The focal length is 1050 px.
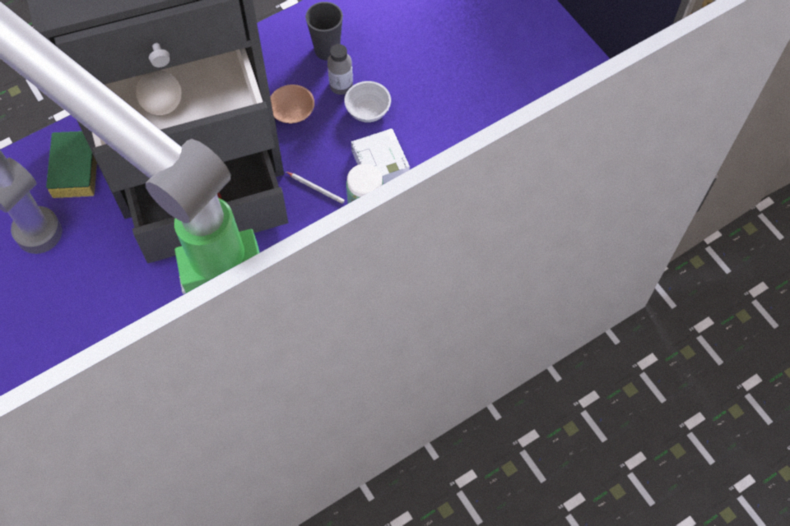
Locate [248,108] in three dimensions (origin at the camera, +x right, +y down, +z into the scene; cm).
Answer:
(-20.6, -21.7, 147.3)

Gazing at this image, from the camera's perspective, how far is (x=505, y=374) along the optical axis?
2178mm

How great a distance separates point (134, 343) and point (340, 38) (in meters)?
0.958

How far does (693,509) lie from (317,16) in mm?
1280

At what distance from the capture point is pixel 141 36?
1.409m

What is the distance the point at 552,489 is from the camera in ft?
7.322

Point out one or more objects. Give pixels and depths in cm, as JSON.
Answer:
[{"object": "bowl", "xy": [292, 103], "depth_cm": 191.3}, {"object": "ball", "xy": [158, 92], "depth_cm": 153.8}]

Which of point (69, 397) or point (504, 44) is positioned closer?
point (69, 397)

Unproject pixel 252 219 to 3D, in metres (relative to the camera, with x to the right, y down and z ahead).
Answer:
(-0.238, -0.072, 1.742)

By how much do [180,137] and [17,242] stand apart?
1.511 feet

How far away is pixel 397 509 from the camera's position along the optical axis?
2213 millimetres

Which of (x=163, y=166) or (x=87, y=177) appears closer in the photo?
(x=163, y=166)

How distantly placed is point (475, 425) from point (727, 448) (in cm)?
55.0

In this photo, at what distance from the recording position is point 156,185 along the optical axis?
105.3 cm

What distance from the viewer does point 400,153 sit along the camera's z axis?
183.6cm

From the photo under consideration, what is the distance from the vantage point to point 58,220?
5.897 feet

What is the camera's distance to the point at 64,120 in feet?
6.239
